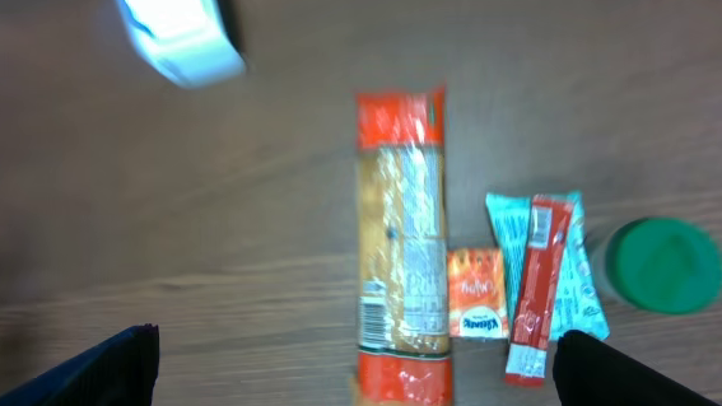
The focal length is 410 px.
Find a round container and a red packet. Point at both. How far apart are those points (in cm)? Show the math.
Round container: at (658, 265), depth ≈ 27.6 cm
Red packet: at (550, 214), depth ≈ 34.1 cm
Difference across the image ≈ 5.4 cm
Depth difference = 34.1 − 27.6 = 6.5 cm
Straight-line distance = √(difference across the image² + depth difference²) = √(5.4² + 6.5²) = 8.5 cm
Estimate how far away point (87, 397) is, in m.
0.071
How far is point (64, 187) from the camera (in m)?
0.485
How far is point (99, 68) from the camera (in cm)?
49.6
